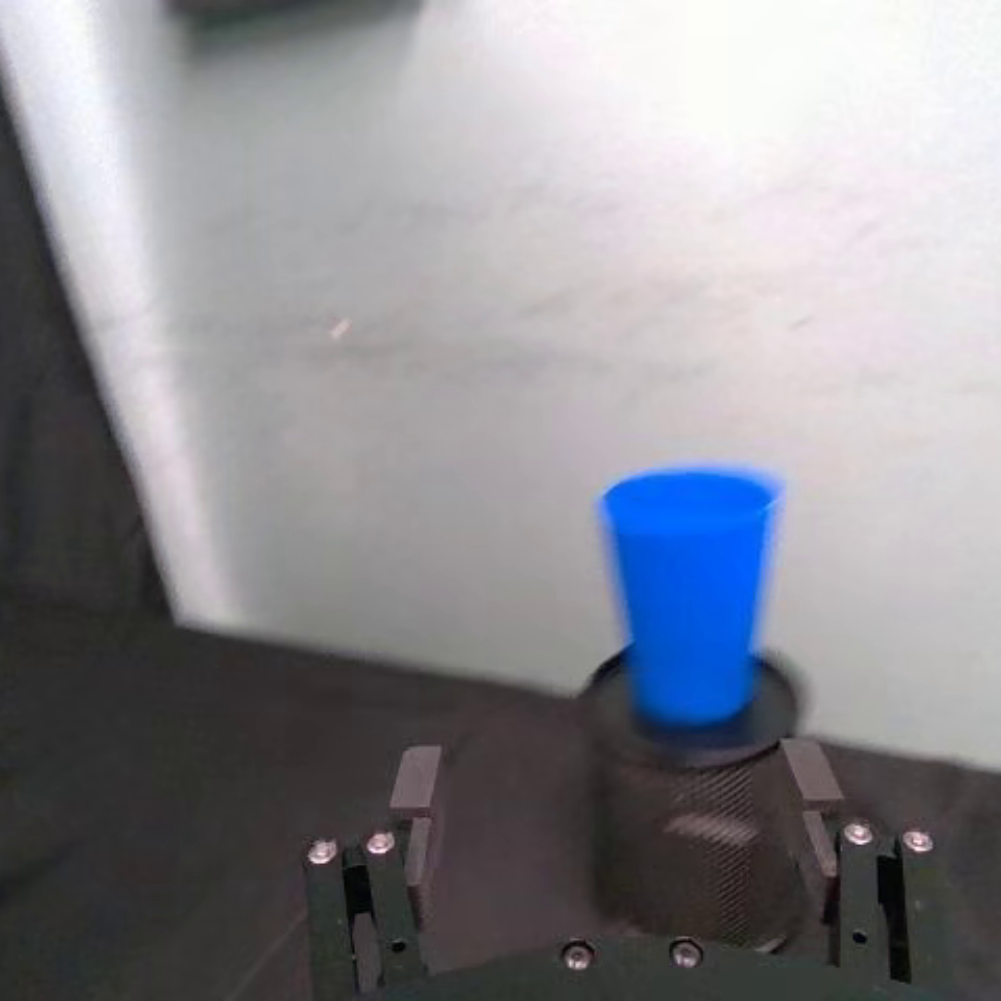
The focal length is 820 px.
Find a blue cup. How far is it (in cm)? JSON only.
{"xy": [689, 530], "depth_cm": 26.6}
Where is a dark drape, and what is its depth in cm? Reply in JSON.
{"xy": [7, 484], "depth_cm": 82.7}
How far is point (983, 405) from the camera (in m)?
0.627
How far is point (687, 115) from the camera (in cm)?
64.0
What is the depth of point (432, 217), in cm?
75.5
